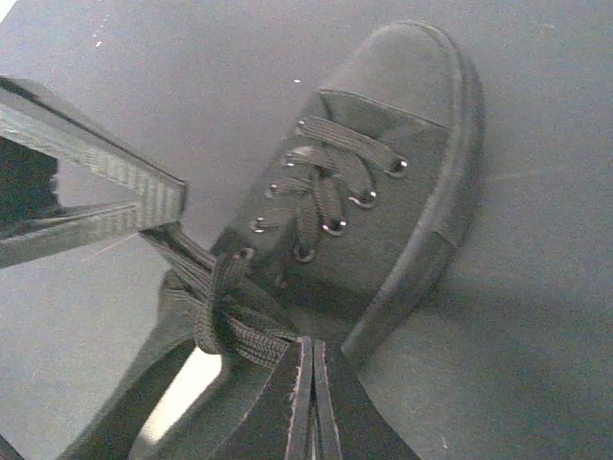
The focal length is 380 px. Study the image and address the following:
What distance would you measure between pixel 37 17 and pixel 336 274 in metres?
0.559

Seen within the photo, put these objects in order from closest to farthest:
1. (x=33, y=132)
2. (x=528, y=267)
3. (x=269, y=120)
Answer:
(x=33, y=132) → (x=528, y=267) → (x=269, y=120)

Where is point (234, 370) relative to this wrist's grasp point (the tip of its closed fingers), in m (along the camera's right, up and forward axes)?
(-0.026, -0.014, 0.032)

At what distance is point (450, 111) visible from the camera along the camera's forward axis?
0.144 metres

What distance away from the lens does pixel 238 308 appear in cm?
12.5

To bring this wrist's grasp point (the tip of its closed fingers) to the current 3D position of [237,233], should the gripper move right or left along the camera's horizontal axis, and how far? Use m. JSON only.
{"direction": "left", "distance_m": 0.030}

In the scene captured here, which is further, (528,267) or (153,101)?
(153,101)

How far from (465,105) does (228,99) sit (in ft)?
0.554

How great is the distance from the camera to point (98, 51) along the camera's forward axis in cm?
36.9

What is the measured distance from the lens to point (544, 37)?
18.4 centimetres

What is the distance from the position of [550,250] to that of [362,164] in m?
0.083

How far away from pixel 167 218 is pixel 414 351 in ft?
0.369

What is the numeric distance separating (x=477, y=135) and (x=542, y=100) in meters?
0.053

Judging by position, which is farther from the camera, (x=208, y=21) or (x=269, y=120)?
(x=208, y=21)

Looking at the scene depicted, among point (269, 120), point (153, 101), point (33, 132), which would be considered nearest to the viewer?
point (33, 132)

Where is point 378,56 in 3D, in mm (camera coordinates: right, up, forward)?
(33, 75, 160)

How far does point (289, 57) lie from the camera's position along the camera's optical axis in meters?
0.252

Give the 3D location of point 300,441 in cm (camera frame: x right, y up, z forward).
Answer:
(0.0, -3.4, 6.0)

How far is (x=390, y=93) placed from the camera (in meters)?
0.151

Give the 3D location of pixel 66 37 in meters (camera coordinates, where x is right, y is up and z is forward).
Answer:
(-0.263, 0.215, 0.412)

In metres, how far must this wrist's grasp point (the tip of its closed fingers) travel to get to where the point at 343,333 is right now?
0.043

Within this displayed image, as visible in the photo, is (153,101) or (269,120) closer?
(269,120)

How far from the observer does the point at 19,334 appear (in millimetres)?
253

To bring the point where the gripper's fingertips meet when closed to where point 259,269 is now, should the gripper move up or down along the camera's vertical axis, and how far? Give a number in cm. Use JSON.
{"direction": "up", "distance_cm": 1.9}

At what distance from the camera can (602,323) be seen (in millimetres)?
133

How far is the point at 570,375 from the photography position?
13.1cm

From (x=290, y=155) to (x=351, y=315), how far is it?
71 millimetres
